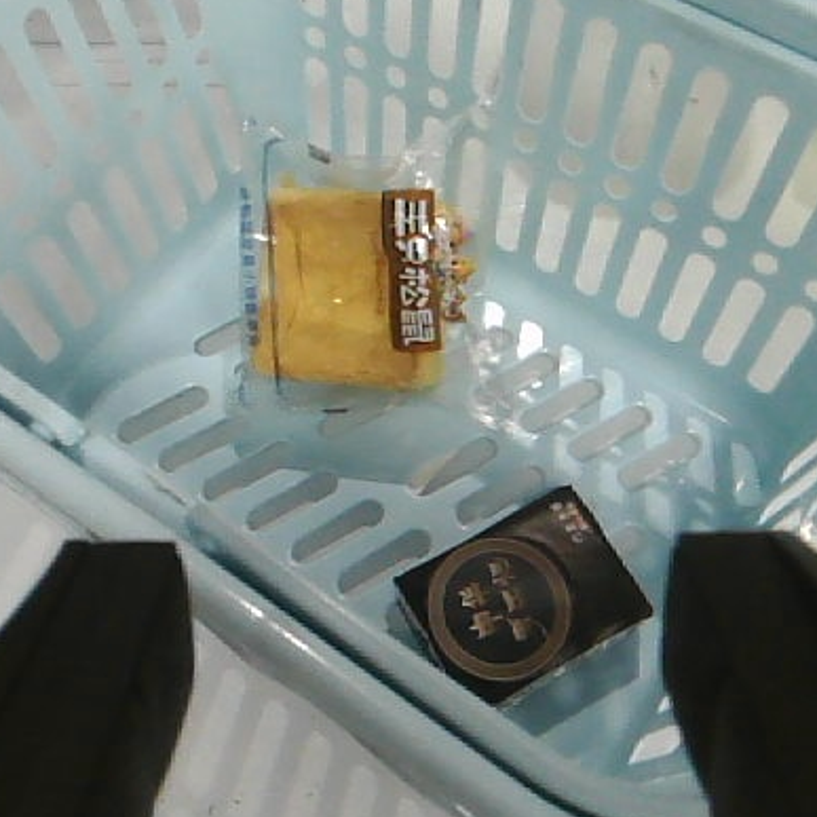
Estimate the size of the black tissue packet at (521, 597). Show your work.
Physical size ≈ 7.2 cm
Endpoints: (432, 651), (609, 545)
Size in pixels = sqrt((609 - 432)^2 + (651 - 545)^2) = 206 px
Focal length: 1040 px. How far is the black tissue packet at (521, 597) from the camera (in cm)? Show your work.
Depth = focal length * physical size / size in pixels = 1040 * 7.2 / 206 = 36.3 cm
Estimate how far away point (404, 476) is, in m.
0.408
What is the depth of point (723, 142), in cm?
32.7
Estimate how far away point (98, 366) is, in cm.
42.6
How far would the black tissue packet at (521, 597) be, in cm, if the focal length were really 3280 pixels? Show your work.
Depth = focal length * physical size / size in pixels = 3280 * 7.2 / 206 = 114.6 cm
